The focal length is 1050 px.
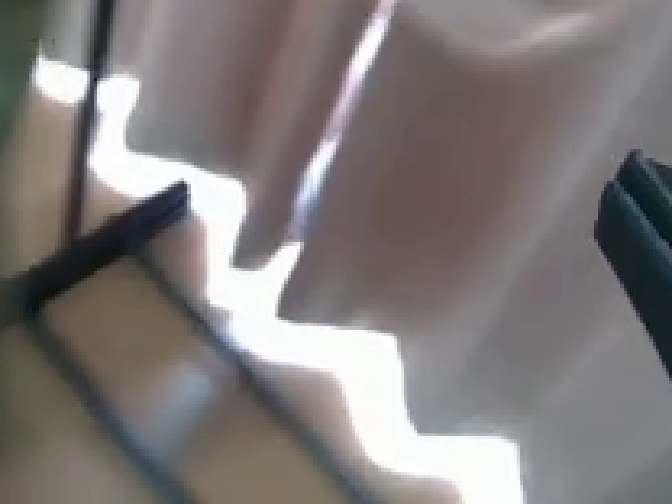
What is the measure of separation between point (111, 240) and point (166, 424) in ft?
0.73

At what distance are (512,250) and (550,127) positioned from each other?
0.502ft

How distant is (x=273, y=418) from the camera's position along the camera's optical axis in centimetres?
110.3

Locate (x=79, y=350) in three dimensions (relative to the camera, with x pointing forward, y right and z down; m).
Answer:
(1.083, -0.273, 0.104)

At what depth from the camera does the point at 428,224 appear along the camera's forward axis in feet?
3.42

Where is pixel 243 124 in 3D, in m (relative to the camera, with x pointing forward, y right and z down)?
(1.109, -0.101, -0.136)

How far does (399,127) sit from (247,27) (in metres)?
0.17

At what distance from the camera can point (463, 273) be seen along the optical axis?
106.1 cm

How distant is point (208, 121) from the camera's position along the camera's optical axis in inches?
44.92

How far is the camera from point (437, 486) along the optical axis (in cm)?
110.9

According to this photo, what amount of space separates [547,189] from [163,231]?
46.0 cm

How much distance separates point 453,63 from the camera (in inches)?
34.33

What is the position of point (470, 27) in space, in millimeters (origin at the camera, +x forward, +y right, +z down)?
(835, 99, -174)

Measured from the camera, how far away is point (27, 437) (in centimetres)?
102.5

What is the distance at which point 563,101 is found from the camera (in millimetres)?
853

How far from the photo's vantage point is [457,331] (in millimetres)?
1127
